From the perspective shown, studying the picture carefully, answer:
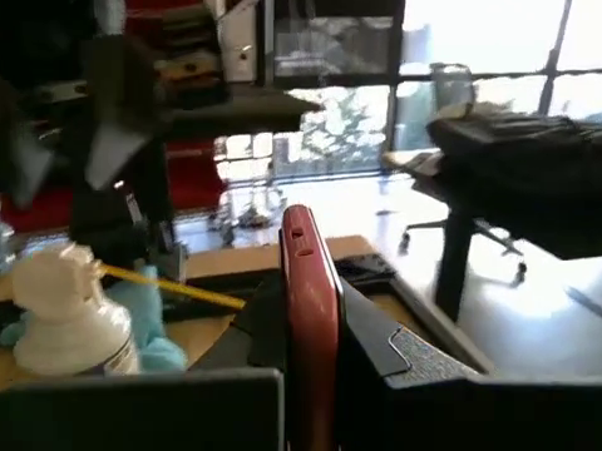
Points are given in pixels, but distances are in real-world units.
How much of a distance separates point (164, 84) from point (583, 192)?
3.132ft

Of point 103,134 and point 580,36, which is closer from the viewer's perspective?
point 103,134

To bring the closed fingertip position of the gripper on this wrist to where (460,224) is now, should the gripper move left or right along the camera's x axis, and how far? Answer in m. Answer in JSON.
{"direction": "right", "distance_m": 0.435}

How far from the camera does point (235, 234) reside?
2.487 metres

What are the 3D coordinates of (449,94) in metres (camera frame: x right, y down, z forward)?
(0.756, -0.672, 2.117)

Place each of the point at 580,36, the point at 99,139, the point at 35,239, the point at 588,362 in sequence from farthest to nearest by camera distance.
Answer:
the point at 580,36, the point at 35,239, the point at 588,362, the point at 99,139

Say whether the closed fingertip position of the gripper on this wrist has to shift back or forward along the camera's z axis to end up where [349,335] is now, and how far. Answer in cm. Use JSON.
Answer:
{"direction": "back", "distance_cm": 3.8}

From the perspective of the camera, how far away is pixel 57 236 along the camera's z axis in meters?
1.962

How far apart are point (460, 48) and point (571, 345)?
2.546 meters

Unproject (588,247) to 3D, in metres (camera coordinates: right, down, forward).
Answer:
(0.539, 0.041, 0.790)

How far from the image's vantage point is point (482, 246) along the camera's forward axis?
2505 millimetres

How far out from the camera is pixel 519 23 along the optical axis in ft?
10.927

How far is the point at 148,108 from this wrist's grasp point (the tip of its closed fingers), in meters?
0.163

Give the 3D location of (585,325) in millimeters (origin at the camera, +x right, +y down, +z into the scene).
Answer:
(1215, 429, 1802)

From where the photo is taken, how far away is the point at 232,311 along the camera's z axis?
52.1 centimetres

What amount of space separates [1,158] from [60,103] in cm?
5.7

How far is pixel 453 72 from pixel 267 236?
4.513ft

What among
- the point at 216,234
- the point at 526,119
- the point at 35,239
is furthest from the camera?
the point at 216,234

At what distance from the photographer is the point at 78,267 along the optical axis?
22.7cm

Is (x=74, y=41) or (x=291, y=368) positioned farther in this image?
(x=74, y=41)

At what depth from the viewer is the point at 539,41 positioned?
3414 millimetres

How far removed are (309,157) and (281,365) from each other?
11.396ft

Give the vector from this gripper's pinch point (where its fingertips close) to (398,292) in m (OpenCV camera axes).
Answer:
(0.126, 0.072, 0.442)

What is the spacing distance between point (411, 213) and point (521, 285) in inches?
38.42

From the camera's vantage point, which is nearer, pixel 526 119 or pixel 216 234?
pixel 526 119

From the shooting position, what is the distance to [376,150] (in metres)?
3.562

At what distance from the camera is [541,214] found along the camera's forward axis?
921 millimetres
